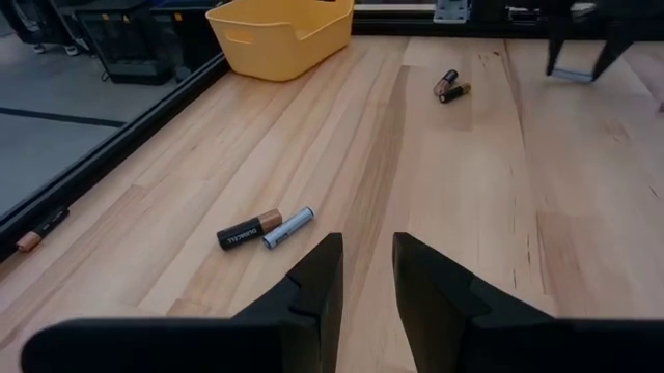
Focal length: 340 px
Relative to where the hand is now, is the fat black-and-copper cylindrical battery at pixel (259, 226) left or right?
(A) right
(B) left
B
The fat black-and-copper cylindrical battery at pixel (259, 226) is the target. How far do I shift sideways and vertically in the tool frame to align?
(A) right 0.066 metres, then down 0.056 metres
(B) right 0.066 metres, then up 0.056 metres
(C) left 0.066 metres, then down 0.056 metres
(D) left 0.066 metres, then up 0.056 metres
C
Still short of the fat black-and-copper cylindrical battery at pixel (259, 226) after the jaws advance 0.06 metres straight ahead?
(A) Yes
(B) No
A
